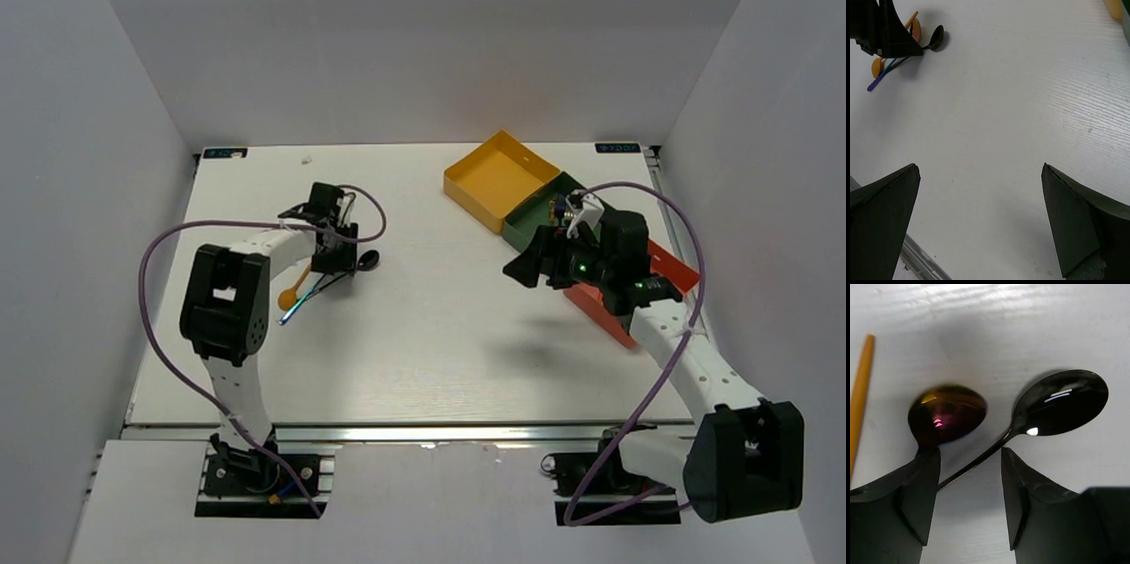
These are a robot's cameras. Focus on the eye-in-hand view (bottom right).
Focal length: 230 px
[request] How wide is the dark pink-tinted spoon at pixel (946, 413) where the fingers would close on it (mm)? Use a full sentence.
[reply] The estimated width of the dark pink-tinted spoon at pixel (946, 413) is 44 millimeters.
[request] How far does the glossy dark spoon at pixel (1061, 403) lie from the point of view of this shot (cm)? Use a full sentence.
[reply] Measured from the camera, the glossy dark spoon at pixel (1061, 403) is 12.9 centimeters away.
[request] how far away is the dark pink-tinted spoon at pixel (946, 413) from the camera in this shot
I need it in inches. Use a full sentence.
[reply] The z-distance from the camera to the dark pink-tinted spoon at pixel (946, 413) is 5.0 inches.
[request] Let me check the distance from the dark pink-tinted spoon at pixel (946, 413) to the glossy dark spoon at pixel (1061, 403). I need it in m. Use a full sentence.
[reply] Going straight from the dark pink-tinted spoon at pixel (946, 413) to the glossy dark spoon at pixel (1061, 403) covers 0.065 meters.
